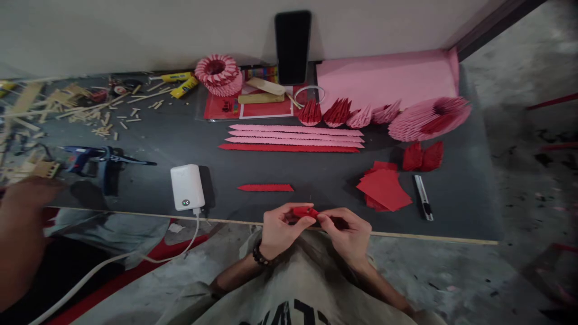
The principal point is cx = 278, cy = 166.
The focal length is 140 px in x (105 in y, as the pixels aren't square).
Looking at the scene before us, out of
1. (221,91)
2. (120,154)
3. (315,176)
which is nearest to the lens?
(315,176)

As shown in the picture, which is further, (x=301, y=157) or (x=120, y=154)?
(x=120, y=154)

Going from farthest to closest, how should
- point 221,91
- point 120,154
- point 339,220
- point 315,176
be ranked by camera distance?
1. point 120,154
2. point 221,91
3. point 315,176
4. point 339,220

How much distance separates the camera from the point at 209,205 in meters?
0.382

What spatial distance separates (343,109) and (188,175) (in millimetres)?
424

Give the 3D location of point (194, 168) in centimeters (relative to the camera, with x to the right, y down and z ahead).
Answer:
(-22.7, 0.7, 38.6)

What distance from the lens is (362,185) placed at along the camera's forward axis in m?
0.321

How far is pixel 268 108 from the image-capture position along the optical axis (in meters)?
0.404

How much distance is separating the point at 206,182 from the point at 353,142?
0.412 m

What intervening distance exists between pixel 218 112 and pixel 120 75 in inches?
16.21

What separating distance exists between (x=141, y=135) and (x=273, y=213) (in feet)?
1.696

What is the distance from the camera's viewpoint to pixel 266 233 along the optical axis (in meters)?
0.270

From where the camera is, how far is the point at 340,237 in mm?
252

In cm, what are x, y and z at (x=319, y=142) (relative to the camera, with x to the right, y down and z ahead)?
(10.5, -7.8, 36.5)

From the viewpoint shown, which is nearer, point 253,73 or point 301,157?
point 301,157

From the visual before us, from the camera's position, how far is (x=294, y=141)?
37.4 cm

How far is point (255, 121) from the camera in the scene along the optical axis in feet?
1.314

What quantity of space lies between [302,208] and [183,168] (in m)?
0.334

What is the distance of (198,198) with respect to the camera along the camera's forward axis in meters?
0.368

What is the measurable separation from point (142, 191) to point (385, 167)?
0.681 m

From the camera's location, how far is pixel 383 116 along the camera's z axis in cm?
31.6

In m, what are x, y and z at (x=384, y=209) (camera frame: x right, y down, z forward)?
(0.234, 0.128, 0.315)

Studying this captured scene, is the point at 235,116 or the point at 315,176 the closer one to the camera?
the point at 315,176
